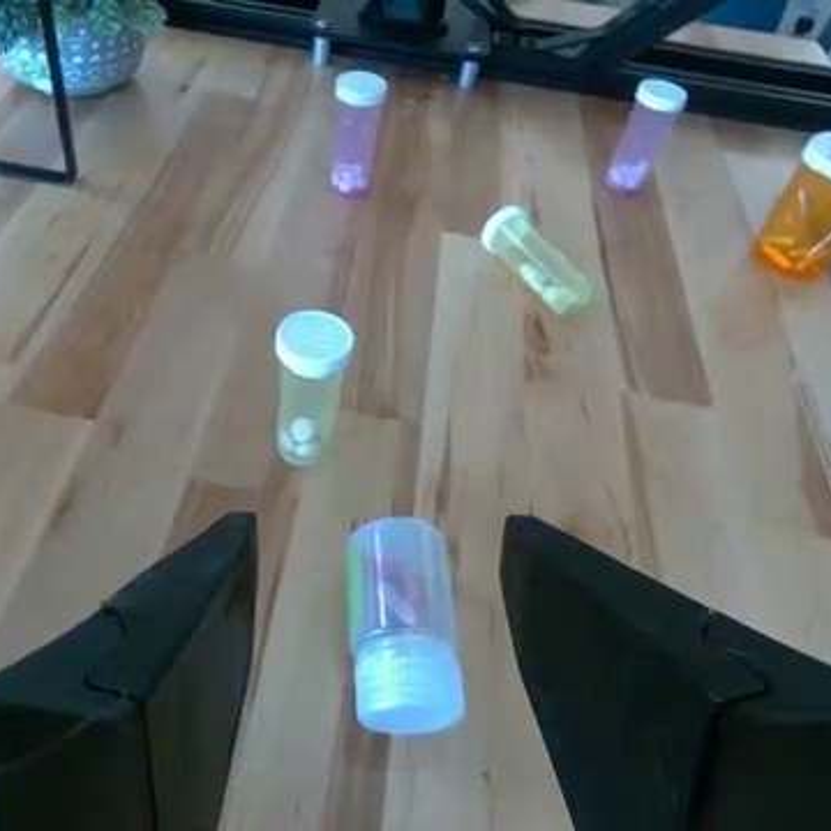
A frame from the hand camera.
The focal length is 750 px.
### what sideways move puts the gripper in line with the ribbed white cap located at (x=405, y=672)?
The left/right gap between the gripper fingers and the ribbed white cap located at (x=405, y=672) measures 0.5 inches to the right.

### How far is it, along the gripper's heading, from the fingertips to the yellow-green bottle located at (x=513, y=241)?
Measured along the approach axis, the fingertips are short of the yellow-green bottle located at (x=513, y=241) by 11.9 inches.

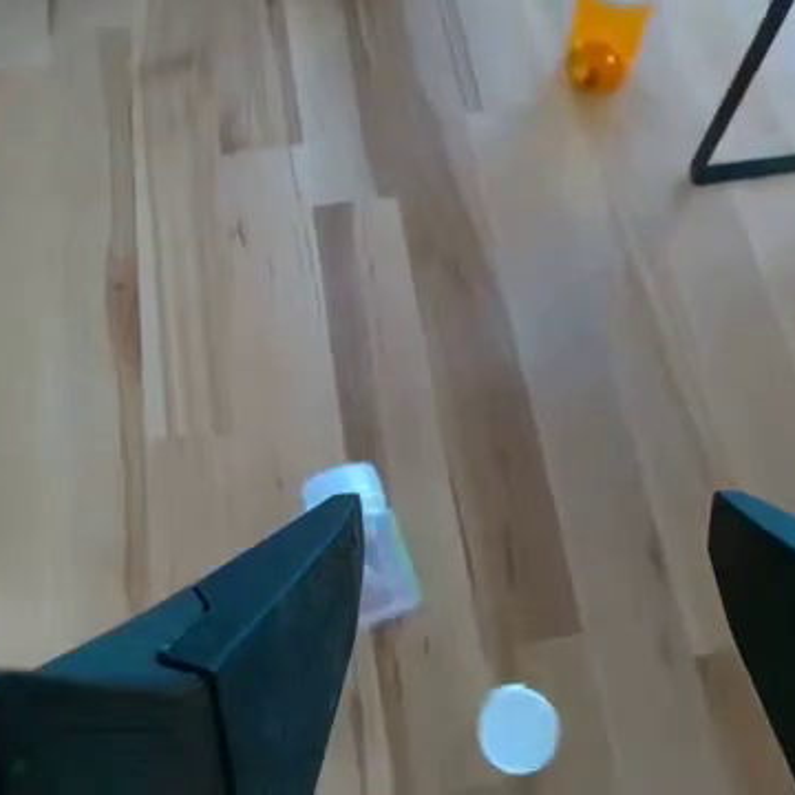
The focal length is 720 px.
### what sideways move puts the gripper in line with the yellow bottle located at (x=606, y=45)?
The left/right gap between the gripper fingers and the yellow bottle located at (x=606, y=45) measures 2.2 inches to the right.

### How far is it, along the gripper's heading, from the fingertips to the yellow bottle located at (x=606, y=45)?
Measured along the approach axis, the fingertips are short of the yellow bottle located at (x=606, y=45) by 13.2 inches.

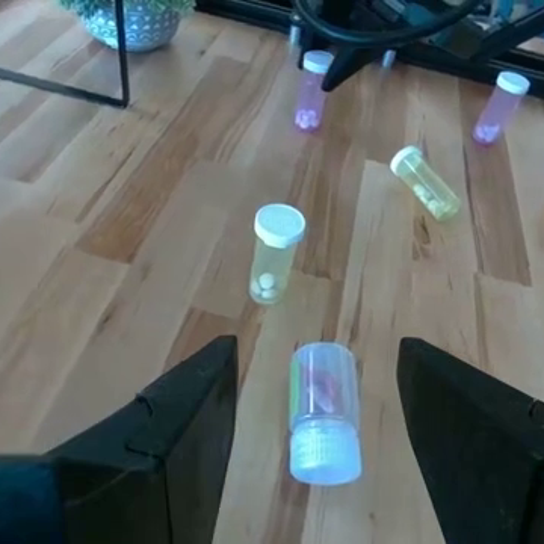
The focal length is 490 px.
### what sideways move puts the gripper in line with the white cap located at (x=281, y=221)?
The left/right gap between the gripper fingers and the white cap located at (x=281, y=221) measures 0.4 inches to the left.

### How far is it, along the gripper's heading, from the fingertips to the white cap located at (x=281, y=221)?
Measured along the approach axis, the fingertips are short of the white cap located at (x=281, y=221) by 6.2 inches.

